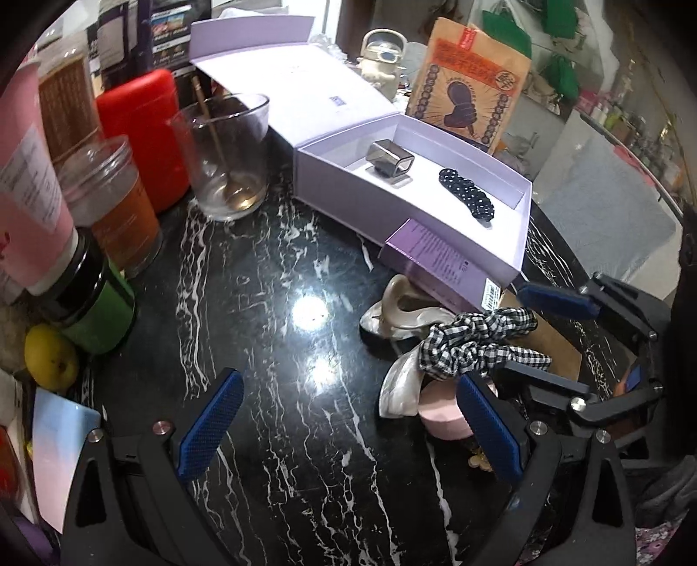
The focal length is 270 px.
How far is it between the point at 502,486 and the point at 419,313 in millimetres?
151

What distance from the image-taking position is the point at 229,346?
0.172 meters

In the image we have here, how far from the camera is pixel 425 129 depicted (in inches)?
12.96

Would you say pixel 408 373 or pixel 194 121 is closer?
pixel 408 373

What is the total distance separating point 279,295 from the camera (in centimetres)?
20.1

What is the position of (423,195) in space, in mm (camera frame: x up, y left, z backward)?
(120, -91, -297)

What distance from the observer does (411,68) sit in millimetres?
656

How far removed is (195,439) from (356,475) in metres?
0.112

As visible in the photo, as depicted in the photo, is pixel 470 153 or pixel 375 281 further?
pixel 470 153

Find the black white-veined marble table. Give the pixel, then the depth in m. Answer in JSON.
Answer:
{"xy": [270, 314], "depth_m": 0.191}

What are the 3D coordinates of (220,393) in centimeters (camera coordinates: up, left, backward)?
(-3.7, 4.8, -8.7)

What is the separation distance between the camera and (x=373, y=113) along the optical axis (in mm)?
292

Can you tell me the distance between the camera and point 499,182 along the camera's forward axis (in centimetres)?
31.5

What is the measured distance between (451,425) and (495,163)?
1.129ft

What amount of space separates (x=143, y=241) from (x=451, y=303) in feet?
0.829

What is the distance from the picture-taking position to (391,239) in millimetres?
173

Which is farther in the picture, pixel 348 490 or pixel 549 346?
pixel 549 346

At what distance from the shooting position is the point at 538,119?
1401mm
